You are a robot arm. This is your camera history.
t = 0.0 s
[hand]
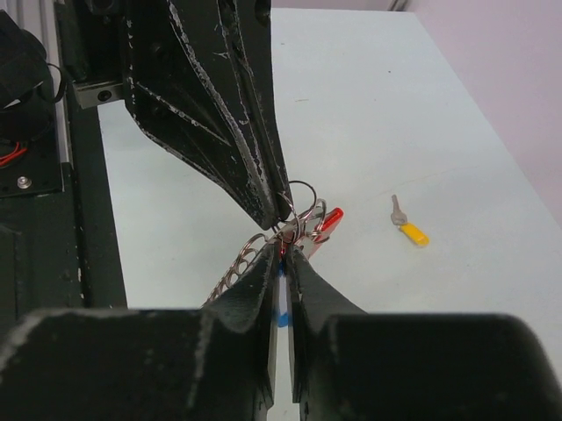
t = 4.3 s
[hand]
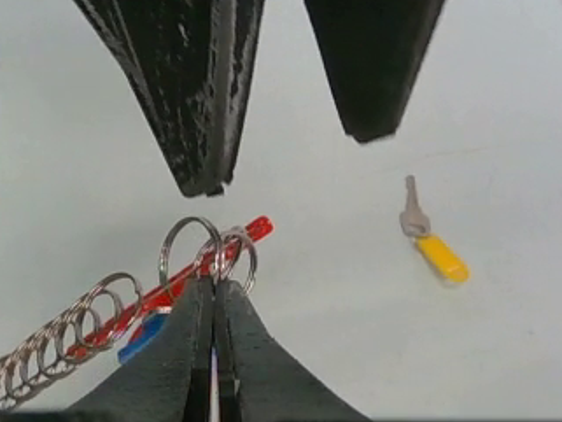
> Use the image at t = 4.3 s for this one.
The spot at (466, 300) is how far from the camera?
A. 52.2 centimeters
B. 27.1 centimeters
A. 52.2 centimeters
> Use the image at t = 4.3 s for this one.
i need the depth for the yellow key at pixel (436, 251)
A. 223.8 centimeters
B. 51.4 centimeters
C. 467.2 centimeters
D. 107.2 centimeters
B. 51.4 centimeters
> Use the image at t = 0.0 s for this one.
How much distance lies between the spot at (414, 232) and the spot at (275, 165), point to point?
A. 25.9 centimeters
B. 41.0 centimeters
B. 41.0 centimeters
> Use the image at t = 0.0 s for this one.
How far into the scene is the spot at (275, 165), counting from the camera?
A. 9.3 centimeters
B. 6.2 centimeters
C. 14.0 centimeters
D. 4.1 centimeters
C. 14.0 centimeters
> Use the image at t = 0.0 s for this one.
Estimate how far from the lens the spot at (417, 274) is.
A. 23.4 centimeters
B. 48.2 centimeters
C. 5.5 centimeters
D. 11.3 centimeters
B. 48.2 centimeters
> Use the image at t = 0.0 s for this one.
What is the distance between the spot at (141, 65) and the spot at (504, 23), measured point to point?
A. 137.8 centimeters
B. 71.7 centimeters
B. 71.7 centimeters
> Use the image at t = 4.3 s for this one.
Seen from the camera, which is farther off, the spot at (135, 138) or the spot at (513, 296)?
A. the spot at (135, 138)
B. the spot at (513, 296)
B. the spot at (513, 296)
